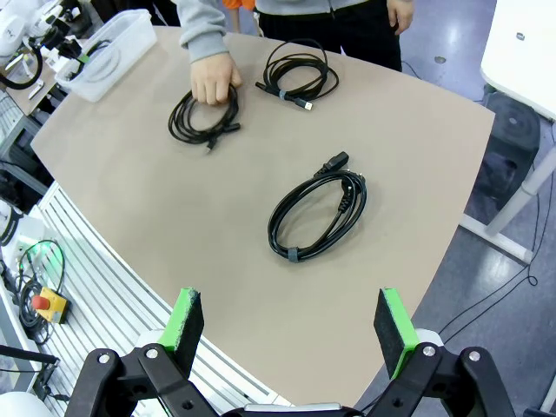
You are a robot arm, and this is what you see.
**Guess how far the spot at pixel (507, 53) is from the lens. Give it in inches.**
Roughly 21.2 inches.

**depth from camera for the spot at pixel (476, 315)
Give it in inches.**
I'd estimate 42.2 inches.

**Depth-wise, which is further back, the spot at pixel (215, 224) or the spot at pixel (147, 64)?**
I think the spot at pixel (147, 64).

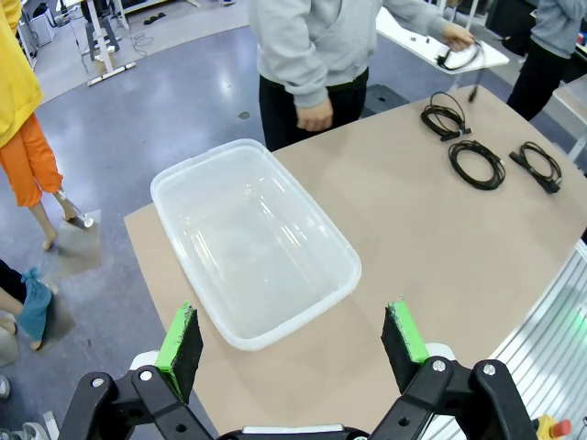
**Guess how far the spot at pixel (500, 188) is from the lens. Give it in inches.**
Roughly 27.4 inches.

**depth from camera for the spot at pixel (192, 27)
Give it in inches.**
I'd estimate 122.5 inches.

**Depth-wise, which is further back, the spot at pixel (432, 404) or the spot at pixel (123, 339)?**
I think the spot at pixel (123, 339).

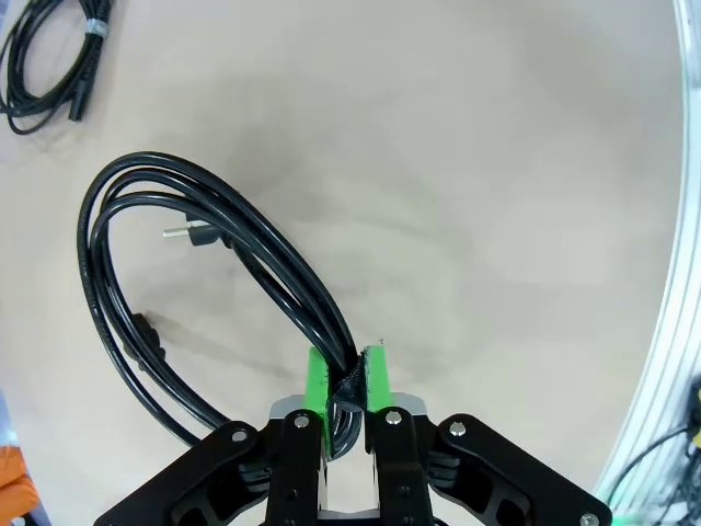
**Guess how far the spot at pixel (517, 161) is from the lens. Give it in inches.**
Roughly 8.5 inches.

**depth from camera for the spot at pixel (256, 407)
Give it in inches.**
I'd estimate 10.4 inches.

**Depth-wise, which is further back, the spot at pixel (494, 273) or the spot at pixel (331, 315)?**
I think the spot at pixel (494, 273).

